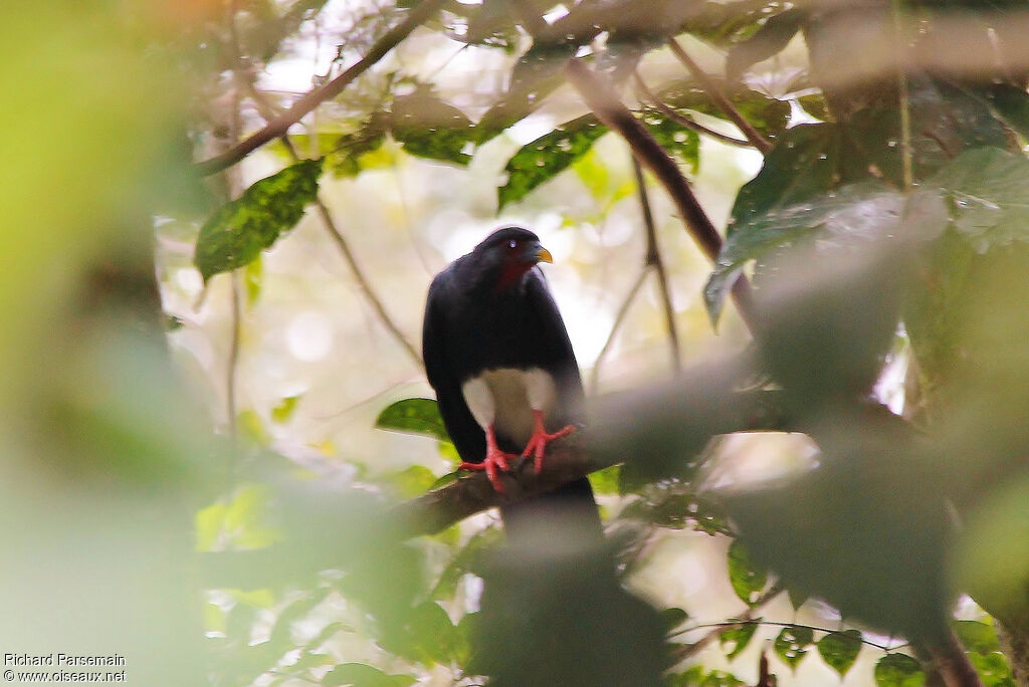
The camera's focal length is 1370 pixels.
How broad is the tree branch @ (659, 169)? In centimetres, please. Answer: approx. 2.6 centimetres
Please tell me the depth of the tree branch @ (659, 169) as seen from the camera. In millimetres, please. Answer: approx. 1468 millimetres
